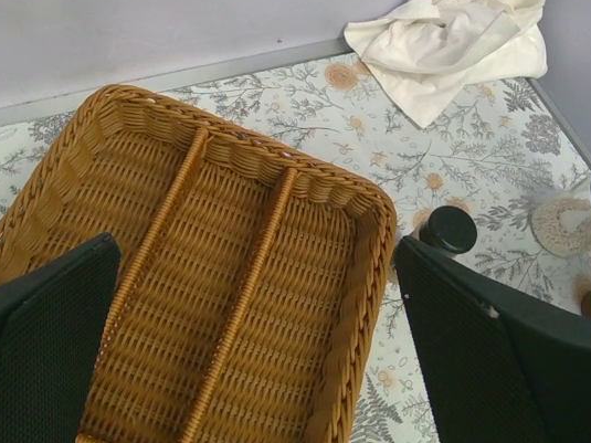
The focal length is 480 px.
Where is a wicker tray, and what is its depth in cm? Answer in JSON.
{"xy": [251, 229], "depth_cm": 44.8}
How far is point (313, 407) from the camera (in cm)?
38.7
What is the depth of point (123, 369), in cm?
37.6
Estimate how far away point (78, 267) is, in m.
0.116
